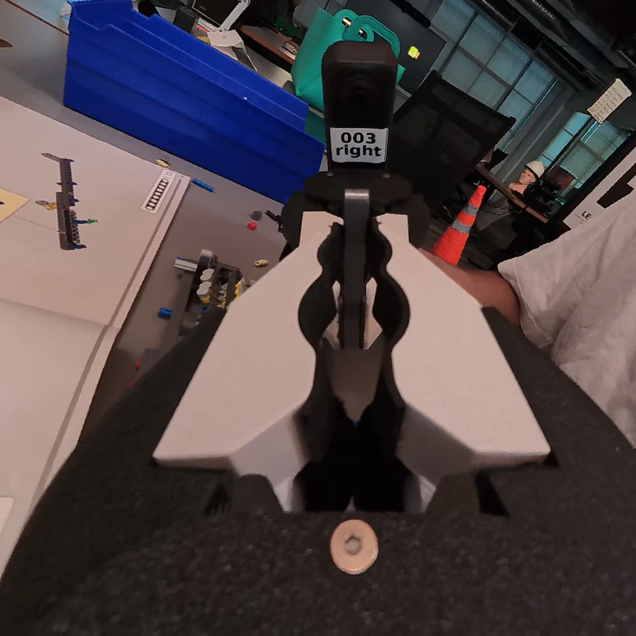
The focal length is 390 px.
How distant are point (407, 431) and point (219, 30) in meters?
1.656

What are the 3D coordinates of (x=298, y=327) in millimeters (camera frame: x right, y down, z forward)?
(-4, 1, 92)

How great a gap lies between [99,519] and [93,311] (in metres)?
0.223

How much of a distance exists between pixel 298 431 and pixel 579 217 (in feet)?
2.893

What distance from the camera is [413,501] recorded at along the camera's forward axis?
0.790 ft

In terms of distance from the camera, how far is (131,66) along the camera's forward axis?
0.404m

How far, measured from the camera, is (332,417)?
283 mm

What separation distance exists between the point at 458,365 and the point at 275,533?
1.79 inches

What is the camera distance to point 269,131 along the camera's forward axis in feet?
1.492

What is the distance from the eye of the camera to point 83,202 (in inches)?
12.89

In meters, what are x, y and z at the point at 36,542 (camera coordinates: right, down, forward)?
(-0.038, 0.030, 0.062)

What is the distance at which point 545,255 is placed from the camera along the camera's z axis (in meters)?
0.424

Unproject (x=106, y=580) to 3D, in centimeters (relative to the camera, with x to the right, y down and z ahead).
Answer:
(-2.4, 3.0, 5.4)

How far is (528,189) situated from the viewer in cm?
339.3

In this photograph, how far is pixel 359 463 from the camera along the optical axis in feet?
0.893

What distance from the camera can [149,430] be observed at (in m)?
0.074
